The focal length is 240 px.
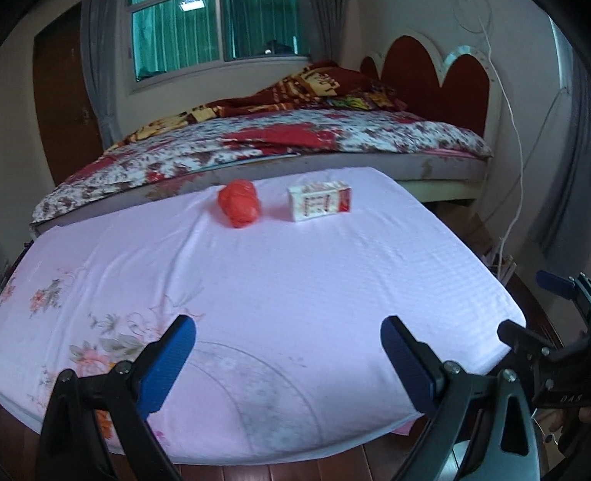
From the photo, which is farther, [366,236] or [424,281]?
[366,236]

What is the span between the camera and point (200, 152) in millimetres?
570

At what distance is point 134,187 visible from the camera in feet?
1.778

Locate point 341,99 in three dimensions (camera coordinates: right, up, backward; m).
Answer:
(0.291, 0.866, -1.244)

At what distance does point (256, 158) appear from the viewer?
602 millimetres

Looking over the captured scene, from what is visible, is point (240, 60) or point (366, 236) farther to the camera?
point (240, 60)

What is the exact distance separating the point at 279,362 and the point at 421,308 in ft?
0.580

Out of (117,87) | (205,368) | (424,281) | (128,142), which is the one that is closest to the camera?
(205,368)

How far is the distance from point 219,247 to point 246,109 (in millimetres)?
1205

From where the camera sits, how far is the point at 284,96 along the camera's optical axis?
134.8cm

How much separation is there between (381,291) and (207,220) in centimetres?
33.4

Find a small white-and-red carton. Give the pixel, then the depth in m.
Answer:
[320,201], 0.402 m

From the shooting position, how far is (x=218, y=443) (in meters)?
0.141

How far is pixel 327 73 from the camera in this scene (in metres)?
1.280

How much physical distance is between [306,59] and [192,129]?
1.403 metres

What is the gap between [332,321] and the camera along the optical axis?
0.247 m

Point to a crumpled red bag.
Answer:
(239,203)

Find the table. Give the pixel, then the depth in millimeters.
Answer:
(293,290), 287 millimeters

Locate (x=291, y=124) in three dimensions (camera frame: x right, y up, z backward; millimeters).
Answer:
(-11, 409, -759)

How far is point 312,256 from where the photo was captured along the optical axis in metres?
0.336
